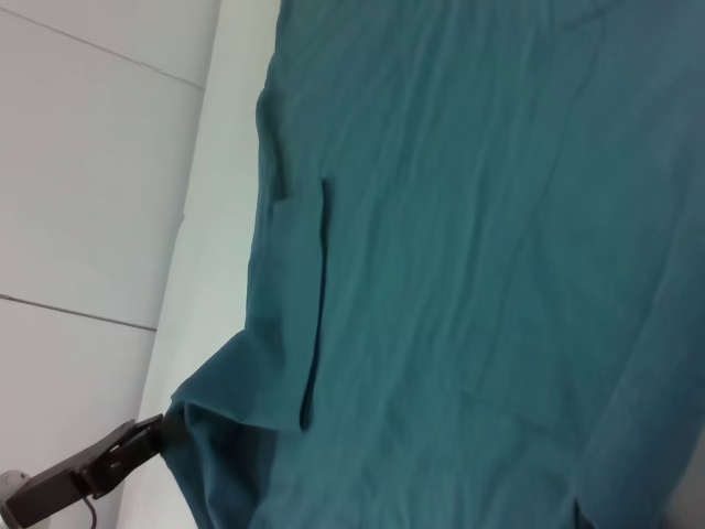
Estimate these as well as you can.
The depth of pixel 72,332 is 87.4 centimetres.
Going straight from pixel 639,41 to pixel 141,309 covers 79.2 centimetres.
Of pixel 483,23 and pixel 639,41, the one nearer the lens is pixel 639,41.
